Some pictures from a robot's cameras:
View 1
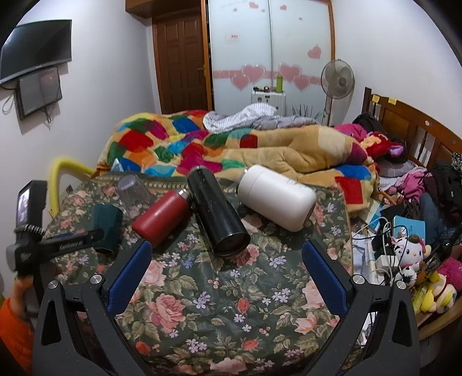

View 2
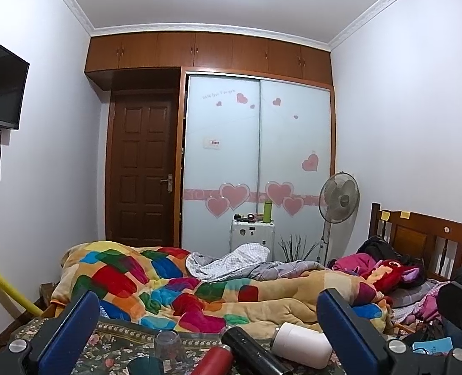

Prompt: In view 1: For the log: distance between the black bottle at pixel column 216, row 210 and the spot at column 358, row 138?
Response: 121.7 cm

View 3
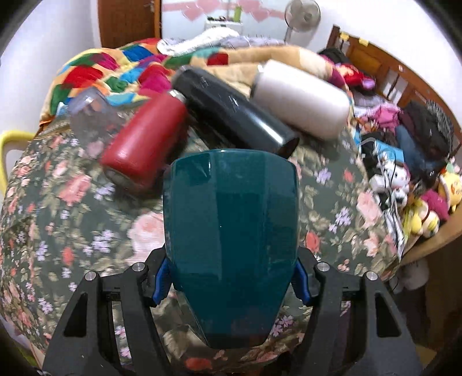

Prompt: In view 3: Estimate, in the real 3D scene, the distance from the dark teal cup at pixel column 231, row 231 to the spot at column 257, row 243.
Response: About 1.1 cm apart.

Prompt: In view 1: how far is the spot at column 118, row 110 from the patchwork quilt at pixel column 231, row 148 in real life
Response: About 166.1 cm apart.

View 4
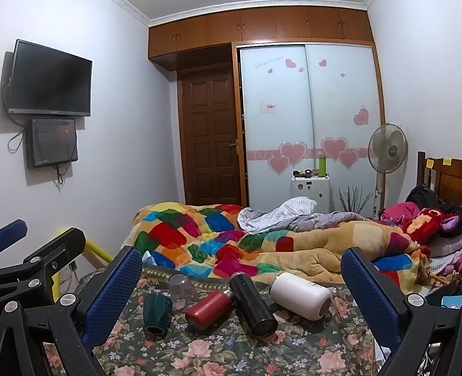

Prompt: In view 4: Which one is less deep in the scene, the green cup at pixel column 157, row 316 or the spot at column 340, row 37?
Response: the green cup at pixel column 157, row 316

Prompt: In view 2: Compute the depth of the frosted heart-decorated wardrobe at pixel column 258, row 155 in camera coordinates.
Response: 242.2 cm, roughly.

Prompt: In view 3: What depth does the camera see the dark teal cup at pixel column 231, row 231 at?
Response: I'd say 6.4 cm.

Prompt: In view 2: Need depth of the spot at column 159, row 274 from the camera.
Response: Roughly 111.4 cm from the viewpoint.

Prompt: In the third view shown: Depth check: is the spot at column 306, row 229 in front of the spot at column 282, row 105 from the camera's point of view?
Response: Yes

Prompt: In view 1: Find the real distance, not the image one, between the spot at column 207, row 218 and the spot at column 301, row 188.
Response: Best guess: 16.0 cm.

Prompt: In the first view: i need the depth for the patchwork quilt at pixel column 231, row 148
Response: The camera is 77.8 cm from the patchwork quilt at pixel column 231, row 148.

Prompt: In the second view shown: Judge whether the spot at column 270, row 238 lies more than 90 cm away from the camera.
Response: Yes

